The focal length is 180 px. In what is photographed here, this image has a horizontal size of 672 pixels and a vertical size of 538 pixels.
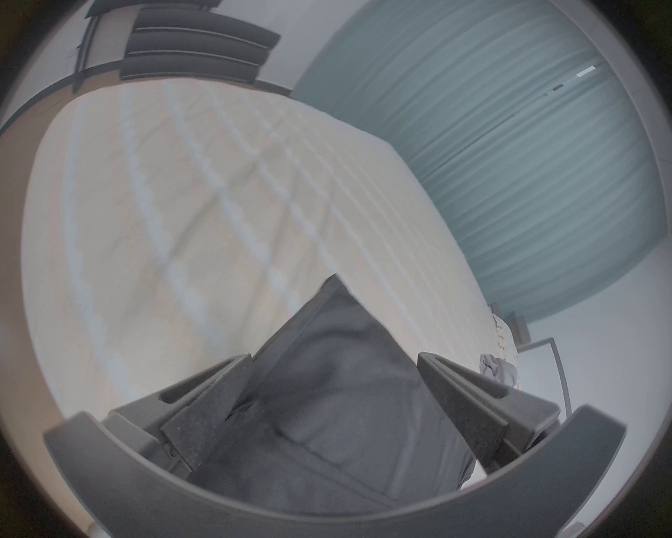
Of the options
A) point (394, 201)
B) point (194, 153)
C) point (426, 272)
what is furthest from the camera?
point (394, 201)

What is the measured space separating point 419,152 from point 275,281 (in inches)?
61.30

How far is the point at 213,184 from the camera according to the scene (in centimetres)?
16.4

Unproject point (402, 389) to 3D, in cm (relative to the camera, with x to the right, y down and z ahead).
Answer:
(9.1, 16.4, 21.1)

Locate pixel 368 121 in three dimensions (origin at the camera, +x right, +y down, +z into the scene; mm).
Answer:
(286, -1272, 1280)

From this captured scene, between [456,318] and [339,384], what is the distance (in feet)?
1.57

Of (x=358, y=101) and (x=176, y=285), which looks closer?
(x=176, y=285)

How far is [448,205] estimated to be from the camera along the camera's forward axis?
125.7 centimetres

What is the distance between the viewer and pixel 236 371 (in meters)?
0.08

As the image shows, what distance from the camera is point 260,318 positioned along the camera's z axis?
150 millimetres

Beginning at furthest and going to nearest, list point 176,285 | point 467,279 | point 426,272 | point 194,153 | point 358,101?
point 358,101 > point 467,279 > point 426,272 > point 194,153 > point 176,285

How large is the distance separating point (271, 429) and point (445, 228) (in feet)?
3.81

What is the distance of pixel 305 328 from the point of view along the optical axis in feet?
0.55

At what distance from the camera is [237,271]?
0.15 meters

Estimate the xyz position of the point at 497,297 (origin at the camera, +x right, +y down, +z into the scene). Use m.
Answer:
(1.510, 0.263, 1.328)

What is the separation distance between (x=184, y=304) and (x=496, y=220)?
1.73 meters

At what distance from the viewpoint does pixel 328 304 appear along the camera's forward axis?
0.640 feet

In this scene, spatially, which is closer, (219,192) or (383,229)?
(219,192)

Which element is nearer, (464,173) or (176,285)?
(176,285)

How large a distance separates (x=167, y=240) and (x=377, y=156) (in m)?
0.75

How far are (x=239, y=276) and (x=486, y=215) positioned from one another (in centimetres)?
164.6

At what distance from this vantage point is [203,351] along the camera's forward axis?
11.1cm

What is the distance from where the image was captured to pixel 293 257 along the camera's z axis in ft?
0.65
